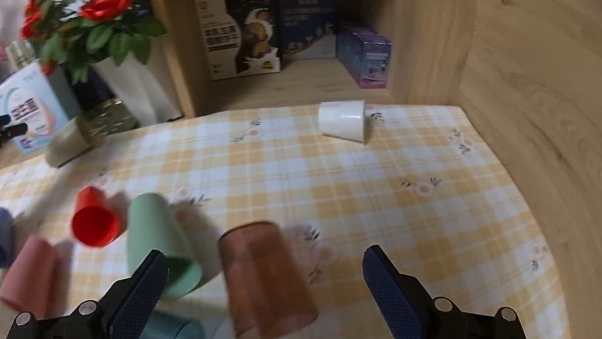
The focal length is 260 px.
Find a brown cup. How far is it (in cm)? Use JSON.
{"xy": [271, 298], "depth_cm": 17.2}
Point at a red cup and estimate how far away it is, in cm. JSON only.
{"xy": [94, 224], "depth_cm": 28.7}
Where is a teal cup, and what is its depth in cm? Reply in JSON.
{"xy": [153, 228], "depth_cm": 22.4}
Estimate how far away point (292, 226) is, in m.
0.286
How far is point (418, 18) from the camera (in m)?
0.319
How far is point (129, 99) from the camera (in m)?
0.427
